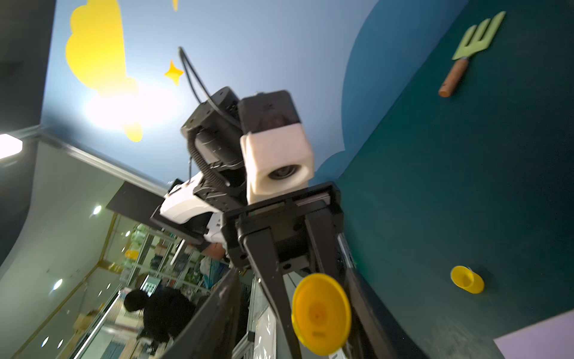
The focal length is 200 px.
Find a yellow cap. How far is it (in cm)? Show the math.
Position in the image: (321, 308)
Opposite edges: (292, 312), (350, 316)
Apparent span = √((350 − 292)² + (316 − 312)²) = 58 px
Actual span ≈ 2.4 cm
Depth = focal length × actual span / apparent span = 200 × 2.4 / 58 = 8.3 cm
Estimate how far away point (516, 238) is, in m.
0.258
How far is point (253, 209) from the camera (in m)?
0.158
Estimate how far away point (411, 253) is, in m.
0.369
